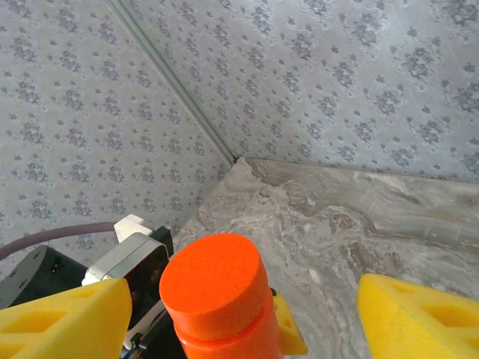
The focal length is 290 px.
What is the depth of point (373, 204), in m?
0.564
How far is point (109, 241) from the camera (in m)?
0.778
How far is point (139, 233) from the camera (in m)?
0.182
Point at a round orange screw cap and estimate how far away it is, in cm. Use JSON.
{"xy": [213, 280], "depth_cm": 13.1}
